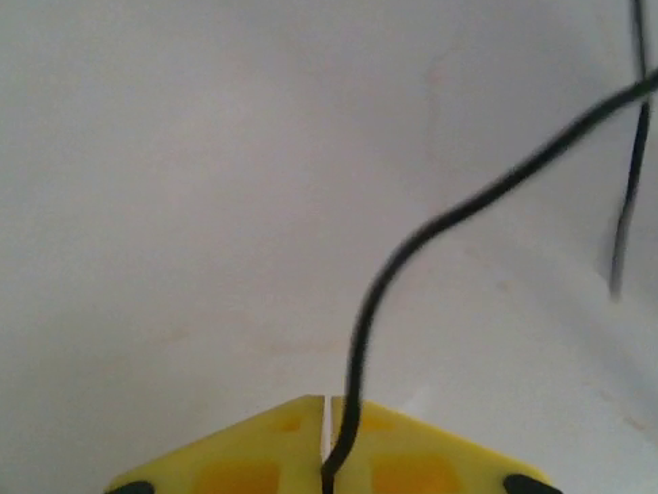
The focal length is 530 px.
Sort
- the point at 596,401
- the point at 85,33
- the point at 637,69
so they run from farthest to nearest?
1. the point at 637,69
2. the point at 596,401
3. the point at 85,33

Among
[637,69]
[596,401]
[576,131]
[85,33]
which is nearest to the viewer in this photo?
[85,33]

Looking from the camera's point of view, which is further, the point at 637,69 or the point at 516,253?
the point at 637,69

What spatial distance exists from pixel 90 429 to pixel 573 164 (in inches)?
7.41

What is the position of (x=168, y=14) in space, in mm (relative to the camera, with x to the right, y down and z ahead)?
(-46, -66, 147)

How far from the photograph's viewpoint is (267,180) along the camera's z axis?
15.1cm

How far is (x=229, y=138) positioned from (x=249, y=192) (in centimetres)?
1.6

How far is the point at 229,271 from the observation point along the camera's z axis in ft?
0.465

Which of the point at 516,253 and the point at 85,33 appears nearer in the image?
the point at 85,33

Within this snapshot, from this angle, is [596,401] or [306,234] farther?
[596,401]

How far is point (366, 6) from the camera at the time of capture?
0.178 metres

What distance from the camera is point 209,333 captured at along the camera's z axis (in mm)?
136

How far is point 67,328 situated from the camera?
123 millimetres

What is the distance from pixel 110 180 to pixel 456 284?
0.108 meters

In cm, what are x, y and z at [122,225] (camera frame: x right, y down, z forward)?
(-5.2, -0.5, 13.2)

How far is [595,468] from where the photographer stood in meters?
0.184

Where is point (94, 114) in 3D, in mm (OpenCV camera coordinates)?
(-60, -34, 133)

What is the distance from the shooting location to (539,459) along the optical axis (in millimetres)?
174

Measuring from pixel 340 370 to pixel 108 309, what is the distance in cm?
6.3

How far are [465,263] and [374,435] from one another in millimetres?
108

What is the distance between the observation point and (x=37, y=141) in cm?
12.7

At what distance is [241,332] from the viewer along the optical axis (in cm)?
14.0

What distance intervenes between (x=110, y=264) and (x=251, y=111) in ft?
0.191
